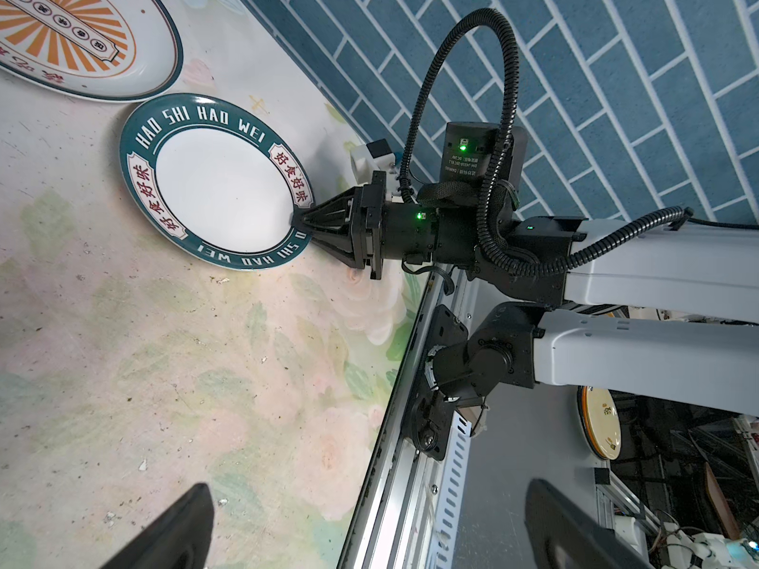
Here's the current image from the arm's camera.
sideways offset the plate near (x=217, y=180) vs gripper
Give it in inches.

That's 5.9 in to the left.

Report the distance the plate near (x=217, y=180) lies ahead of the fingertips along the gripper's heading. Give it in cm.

28.9 cm in the pointing direction.

